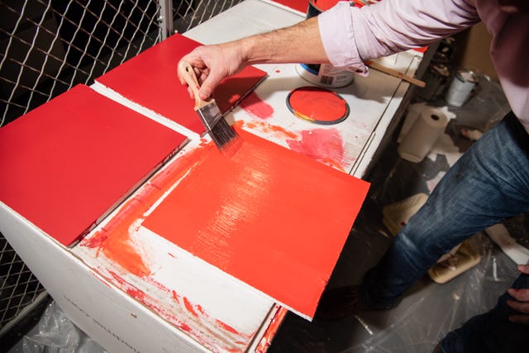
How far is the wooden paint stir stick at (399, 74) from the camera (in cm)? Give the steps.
Opposite edges: (366, 62), (425, 86)
Real size ≈ 20.3 cm
Apparent size = √((425 − 366)² + (86 − 62)²) = 64 px
Focal length ≈ 330 px
Depth = focal length × real size ÷ apparent size = 330 × 20.3 ÷ 64 = 104.7 cm
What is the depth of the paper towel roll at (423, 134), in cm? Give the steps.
Opposite edges: (440, 109), (404, 159)
Real size ≈ 31.6 cm
Apparent size = √((440 − 404)² + (159 − 109)²) = 62 px
Depth = focal length × real size ÷ apparent size = 330 × 31.6 ÷ 62 = 168.2 cm
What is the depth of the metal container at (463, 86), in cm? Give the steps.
Opposite edges: (469, 70), (453, 107)
Real size ≈ 25.3 cm
Apparent size = √((469 − 453)² + (107 − 70)²) = 40 px
Depth = focal length × real size ÷ apparent size = 330 × 25.3 ÷ 40 = 208.7 cm
